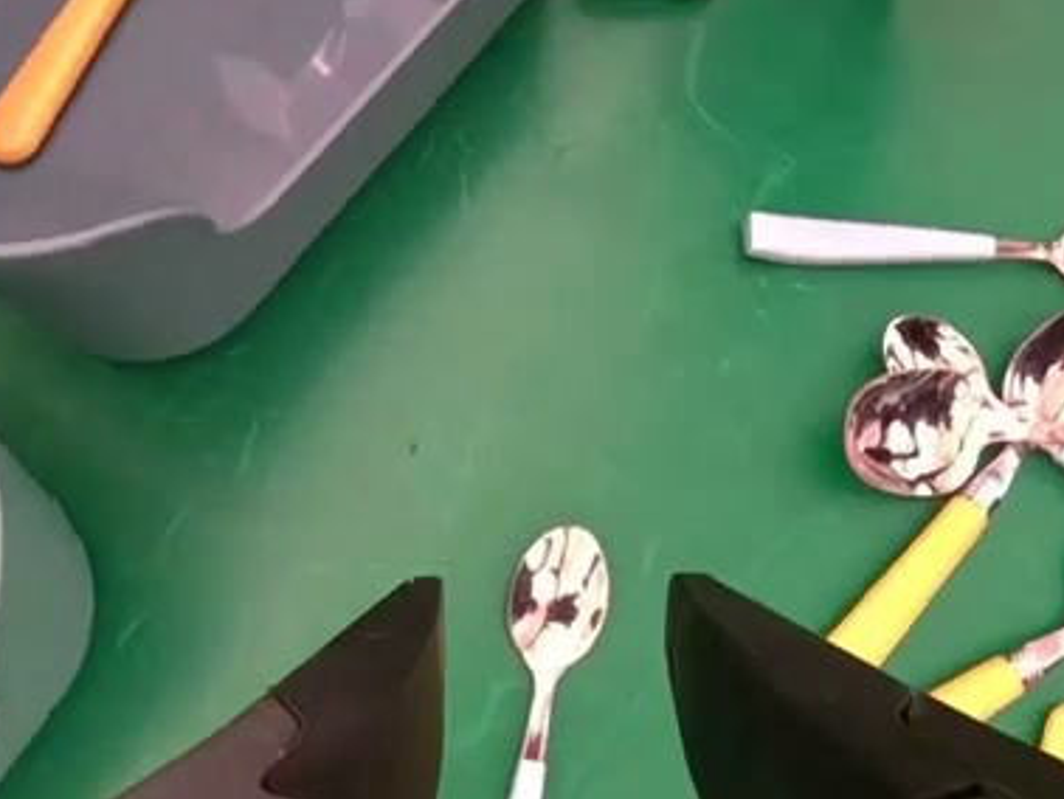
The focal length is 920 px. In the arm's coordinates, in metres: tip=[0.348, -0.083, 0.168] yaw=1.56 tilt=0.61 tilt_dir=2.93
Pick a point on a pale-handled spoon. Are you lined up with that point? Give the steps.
Pale-handled spoon: at (539, 665)
Where the gripper would land if it went straight down: (425, 665)
Gap right in the image ~ 0.033 m
Gap up in the image ~ -0.001 m
Image right, in the arm's axes = (cos(yaw), sin(yaw)) = (cos(1.56), sin(1.56)) = (0.011, 1.000)
Image up, in the arm's axes = (-sin(yaw), cos(yaw)) = (-1.000, 0.011)
Move = gap right * image right + gap up * image up = 0.033 * (0.011, 1.000) + (-0.001) * (-1.000, 0.011) = (0.001, 0.033) m
Goal = tip + move = (0.348, -0.083) + (0.001, 0.033) = (0.349, -0.050) m
Distance to move = sqrt(0.001**2 + 0.033**2) = 0.033 m
Lined up (within 0.02 m)? 0.033 >= 0.02, so no
